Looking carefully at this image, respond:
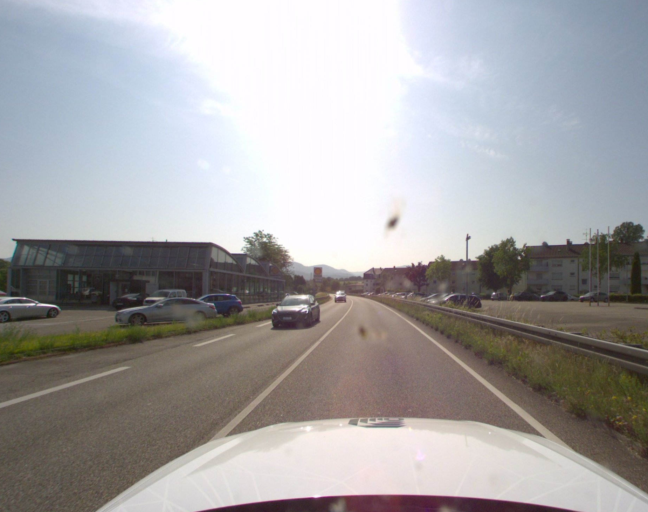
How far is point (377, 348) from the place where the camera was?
8918 millimetres

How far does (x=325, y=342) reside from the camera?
35.1 feet

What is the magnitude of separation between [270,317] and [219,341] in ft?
32.4

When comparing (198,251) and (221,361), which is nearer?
(221,361)

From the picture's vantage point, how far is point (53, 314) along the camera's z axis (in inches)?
948

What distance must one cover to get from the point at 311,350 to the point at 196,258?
3172 cm

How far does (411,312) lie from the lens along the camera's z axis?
20.3m

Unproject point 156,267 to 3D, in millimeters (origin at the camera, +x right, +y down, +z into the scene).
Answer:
(-17060, 1431, 38394)

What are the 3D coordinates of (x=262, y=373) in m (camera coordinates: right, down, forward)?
(-1.17, 2.30, 6.77)

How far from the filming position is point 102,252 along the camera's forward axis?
131 feet

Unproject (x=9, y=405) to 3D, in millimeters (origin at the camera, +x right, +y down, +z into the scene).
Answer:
(-4627, 2236, 5617)

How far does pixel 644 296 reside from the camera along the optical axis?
47.4 metres

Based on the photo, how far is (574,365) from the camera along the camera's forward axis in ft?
14.1

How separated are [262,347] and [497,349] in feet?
21.3

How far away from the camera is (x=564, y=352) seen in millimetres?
5275

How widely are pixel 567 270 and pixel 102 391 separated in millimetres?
79652

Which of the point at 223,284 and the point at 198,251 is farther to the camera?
the point at 223,284

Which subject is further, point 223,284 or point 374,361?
point 223,284

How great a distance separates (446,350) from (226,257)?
37021 mm

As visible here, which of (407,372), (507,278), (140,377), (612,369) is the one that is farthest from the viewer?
(507,278)

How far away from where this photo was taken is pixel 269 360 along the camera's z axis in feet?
26.6

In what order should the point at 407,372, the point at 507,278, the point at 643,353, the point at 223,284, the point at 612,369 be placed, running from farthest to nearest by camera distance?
the point at 507,278
the point at 223,284
the point at 407,372
the point at 612,369
the point at 643,353

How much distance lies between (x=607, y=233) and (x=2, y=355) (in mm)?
62639
